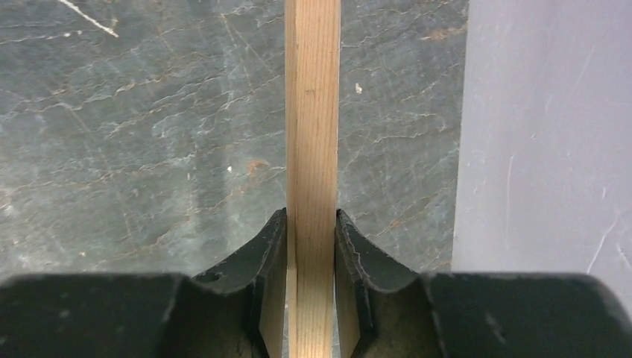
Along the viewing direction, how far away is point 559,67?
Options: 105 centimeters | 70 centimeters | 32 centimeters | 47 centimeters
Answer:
32 centimeters
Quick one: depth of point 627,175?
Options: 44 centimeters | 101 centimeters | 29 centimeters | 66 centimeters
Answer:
29 centimeters
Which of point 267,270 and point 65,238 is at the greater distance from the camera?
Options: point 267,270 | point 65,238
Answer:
point 65,238
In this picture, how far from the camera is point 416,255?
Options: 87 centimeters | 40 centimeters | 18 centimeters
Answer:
40 centimeters
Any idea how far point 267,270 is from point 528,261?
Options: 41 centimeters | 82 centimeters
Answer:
41 centimeters
